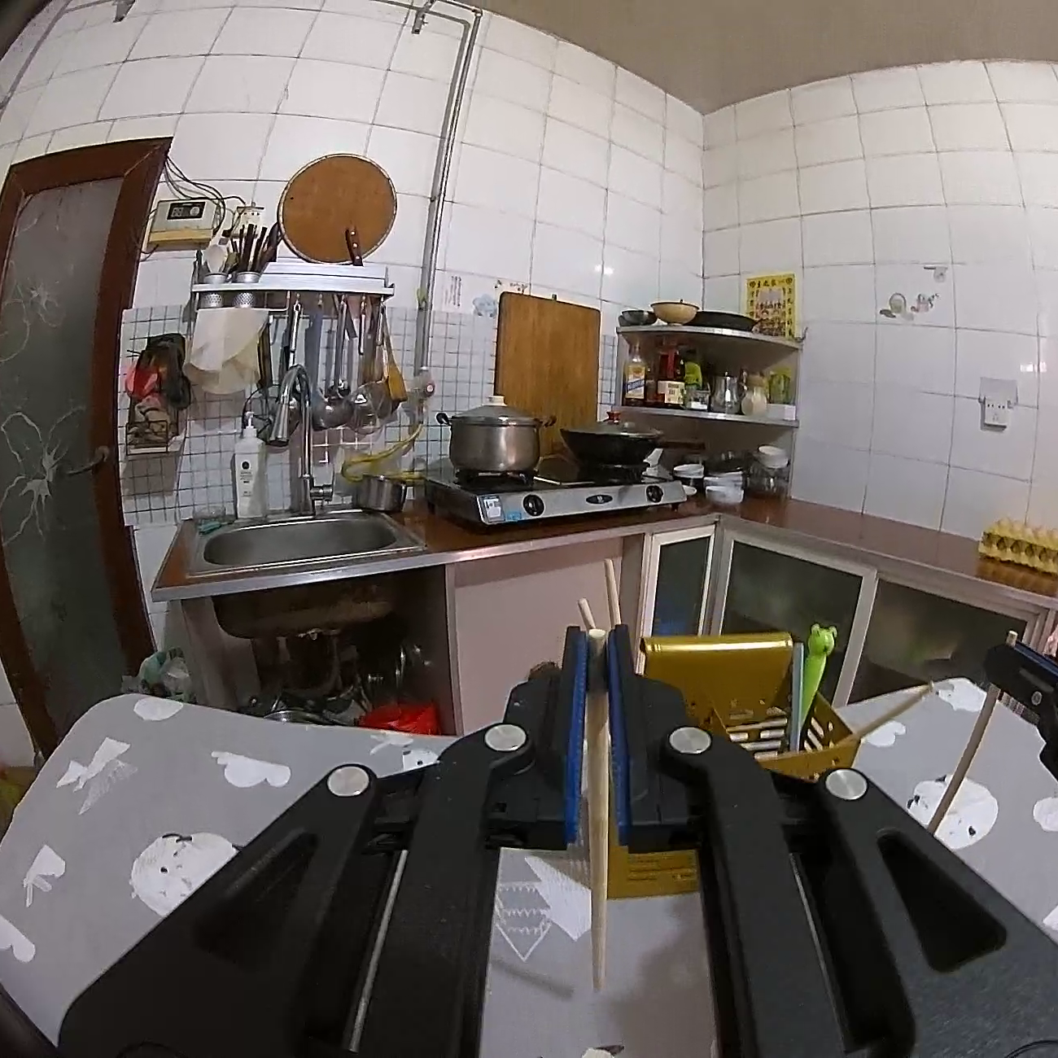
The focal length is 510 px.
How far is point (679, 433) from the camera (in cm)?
215.4
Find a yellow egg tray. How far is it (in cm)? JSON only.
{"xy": [1009, 541], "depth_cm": 109.4}
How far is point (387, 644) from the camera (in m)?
1.306
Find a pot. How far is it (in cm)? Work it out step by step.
Pixel: (606, 442)
Edge pixels: (565, 441), (657, 445)
Apparent span = √((657 - 565)² + (445 - 441)²) = 92 px
Physical span ≈ 27.8 cm
Distance from the camera = focal length × physical span / apparent span = 510 × 27.8 / 92 = 154.1 cm
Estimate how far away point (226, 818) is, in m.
0.253
